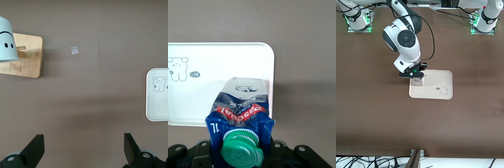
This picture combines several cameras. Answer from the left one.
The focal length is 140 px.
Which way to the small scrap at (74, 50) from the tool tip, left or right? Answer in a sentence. The side of the gripper that the small scrap at (74, 50) is on is the left.
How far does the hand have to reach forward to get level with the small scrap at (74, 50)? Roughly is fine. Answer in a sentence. Projected onto the approach axis, the distance from the fingertips to the small scrap at (74, 50) comes to 15 in.
